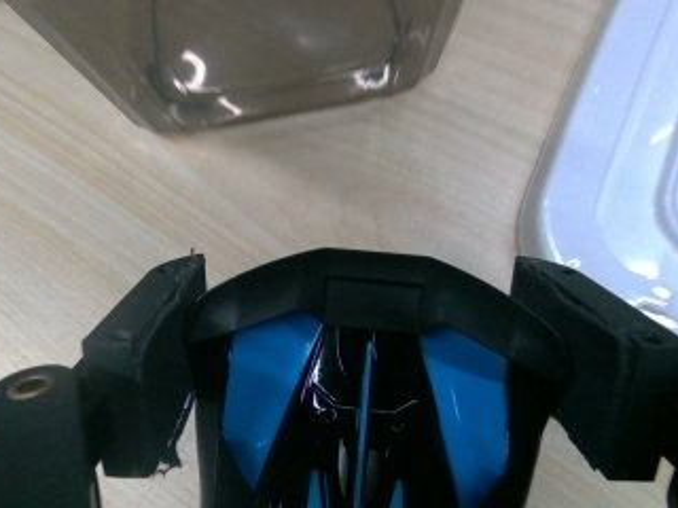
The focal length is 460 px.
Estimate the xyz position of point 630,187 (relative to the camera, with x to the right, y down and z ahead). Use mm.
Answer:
(98, -23, 160)

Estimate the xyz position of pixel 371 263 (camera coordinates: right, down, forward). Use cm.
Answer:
(0.5, 0.1, 7.3)

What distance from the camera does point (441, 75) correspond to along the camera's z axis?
0.178 meters

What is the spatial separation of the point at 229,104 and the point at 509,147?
3.98 inches

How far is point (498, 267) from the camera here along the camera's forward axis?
15.4cm

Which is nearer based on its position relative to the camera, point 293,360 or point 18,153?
point 293,360

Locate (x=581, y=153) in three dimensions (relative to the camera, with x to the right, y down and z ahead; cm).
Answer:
(8.4, -3.5, 16.2)

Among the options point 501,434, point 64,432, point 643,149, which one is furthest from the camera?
point 643,149

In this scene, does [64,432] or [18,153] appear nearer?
[64,432]

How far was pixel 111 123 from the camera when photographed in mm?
178

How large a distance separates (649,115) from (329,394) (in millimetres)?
161

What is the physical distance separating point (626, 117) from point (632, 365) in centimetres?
13.5

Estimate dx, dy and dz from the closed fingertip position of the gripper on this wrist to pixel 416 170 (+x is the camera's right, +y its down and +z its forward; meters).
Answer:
(0.024, -0.036, 0.053)

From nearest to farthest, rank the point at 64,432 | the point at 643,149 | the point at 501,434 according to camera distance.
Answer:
1. the point at 64,432
2. the point at 501,434
3. the point at 643,149

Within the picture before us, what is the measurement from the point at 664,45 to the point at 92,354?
214mm

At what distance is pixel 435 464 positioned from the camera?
7.3 centimetres

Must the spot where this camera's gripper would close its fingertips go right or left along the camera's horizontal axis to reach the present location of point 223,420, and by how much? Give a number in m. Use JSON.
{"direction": "left", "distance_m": 0.022}

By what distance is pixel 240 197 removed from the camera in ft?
0.542

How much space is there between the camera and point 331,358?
0.252 ft

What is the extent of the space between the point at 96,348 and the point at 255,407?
0.083 ft

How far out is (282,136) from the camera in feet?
0.565

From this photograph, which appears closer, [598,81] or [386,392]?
[386,392]

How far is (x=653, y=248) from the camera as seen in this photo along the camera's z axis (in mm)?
153

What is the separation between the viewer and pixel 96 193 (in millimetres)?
169

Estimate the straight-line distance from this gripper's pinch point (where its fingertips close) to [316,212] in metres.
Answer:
0.055

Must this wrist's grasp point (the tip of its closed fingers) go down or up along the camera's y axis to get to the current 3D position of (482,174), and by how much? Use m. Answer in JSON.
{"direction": "up", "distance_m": 0.034}

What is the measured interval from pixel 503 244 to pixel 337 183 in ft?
0.197
